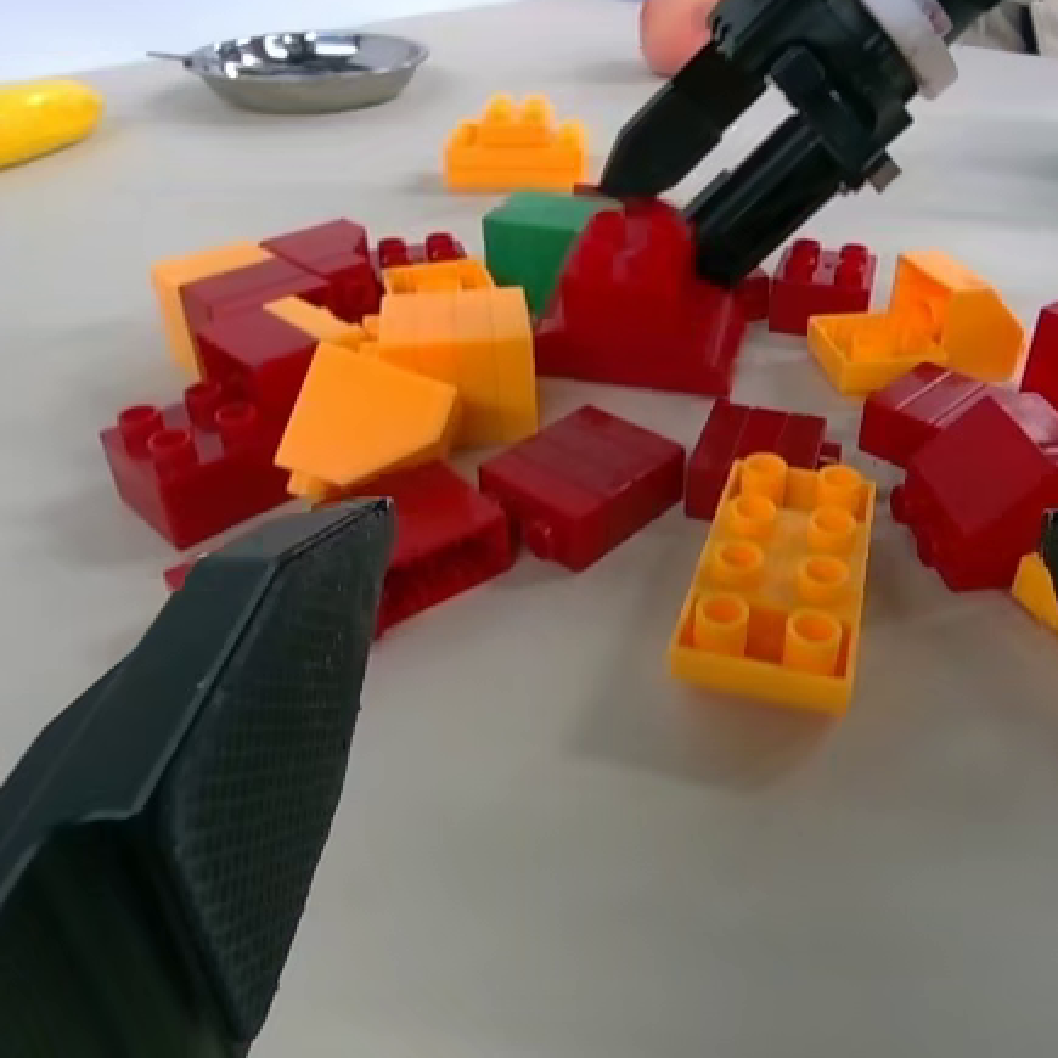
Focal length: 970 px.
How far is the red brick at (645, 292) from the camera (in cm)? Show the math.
Real size ≈ 5.6 cm
Edges: (633, 385), (657, 202)
Apparent size = √((657 - 633)² + (385 - 202)²) = 185 px
Depth = focal length · real size / apparent size = 970 · 5.6 / 185 = 29.4 cm
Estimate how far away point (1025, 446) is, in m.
0.210
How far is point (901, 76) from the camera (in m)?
0.250
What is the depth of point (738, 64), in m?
0.260
